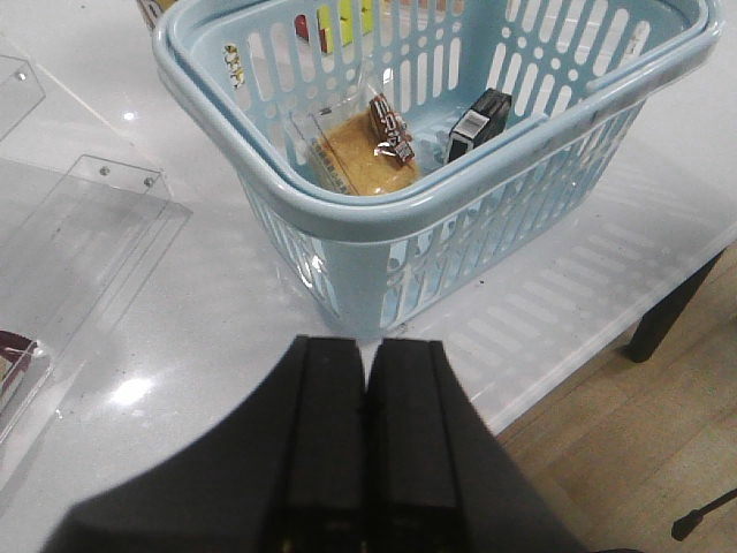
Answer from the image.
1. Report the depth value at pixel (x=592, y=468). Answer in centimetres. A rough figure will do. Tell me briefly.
Roughly 114 centimeters from the viewpoint.
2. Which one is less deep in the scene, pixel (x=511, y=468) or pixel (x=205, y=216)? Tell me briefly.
Going with pixel (x=511, y=468).
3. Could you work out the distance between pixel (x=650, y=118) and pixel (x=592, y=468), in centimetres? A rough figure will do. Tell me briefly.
Somewhere around 83 centimeters.
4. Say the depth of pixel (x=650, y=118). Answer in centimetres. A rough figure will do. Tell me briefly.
I'd estimate 56 centimeters.
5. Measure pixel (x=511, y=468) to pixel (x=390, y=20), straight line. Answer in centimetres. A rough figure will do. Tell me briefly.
43 centimeters or so.
